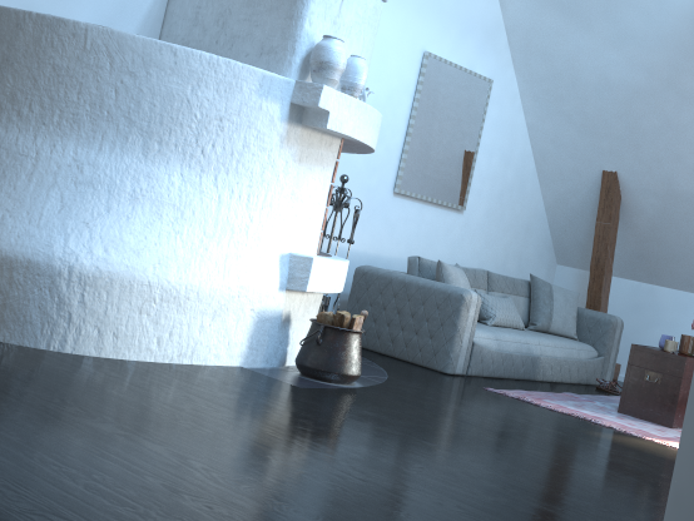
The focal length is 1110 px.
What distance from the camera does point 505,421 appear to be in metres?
6.15

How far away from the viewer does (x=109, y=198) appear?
5.58 metres

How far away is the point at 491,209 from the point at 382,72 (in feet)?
6.59

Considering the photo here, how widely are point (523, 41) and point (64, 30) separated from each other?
508cm

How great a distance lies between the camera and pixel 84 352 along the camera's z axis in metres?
5.39

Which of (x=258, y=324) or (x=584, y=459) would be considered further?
(x=258, y=324)

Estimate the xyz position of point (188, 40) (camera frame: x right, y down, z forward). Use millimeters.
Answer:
(-958, -1332, 6721)

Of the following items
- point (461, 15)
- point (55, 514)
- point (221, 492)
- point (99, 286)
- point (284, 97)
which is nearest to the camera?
point (55, 514)

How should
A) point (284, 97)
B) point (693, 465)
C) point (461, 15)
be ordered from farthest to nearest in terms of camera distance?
point (461, 15), point (284, 97), point (693, 465)

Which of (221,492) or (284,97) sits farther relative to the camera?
(284,97)

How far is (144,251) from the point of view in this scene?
555 cm

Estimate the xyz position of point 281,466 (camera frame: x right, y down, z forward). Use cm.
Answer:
(-22, 71, 391)

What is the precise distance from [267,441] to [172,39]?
335 cm

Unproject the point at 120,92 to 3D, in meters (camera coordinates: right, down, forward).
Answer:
(-1.15, -0.86, 5.70)

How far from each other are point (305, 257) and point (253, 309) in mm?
438

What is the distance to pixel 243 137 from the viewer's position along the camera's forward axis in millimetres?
5969

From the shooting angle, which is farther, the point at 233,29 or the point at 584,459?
the point at 233,29

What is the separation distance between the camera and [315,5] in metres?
6.17

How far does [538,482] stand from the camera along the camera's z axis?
15.1 ft

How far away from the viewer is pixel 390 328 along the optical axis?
8.21m

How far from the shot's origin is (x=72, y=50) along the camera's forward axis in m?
5.67

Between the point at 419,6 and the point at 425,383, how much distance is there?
3.35 meters

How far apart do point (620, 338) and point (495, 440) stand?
4457mm
